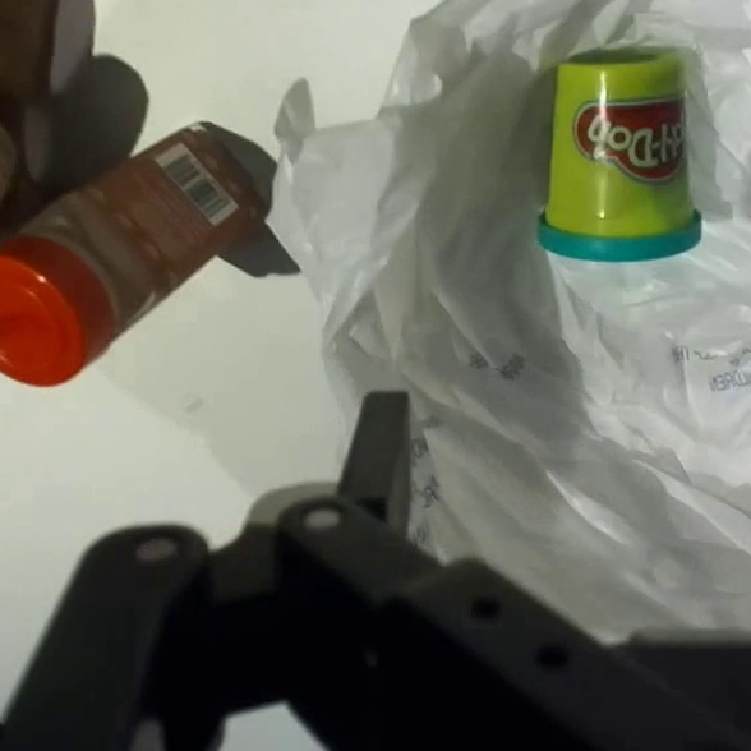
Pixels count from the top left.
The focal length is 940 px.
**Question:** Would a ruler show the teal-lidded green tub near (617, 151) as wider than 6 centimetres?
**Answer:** no

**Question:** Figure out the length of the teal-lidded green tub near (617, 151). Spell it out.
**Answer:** six centimetres

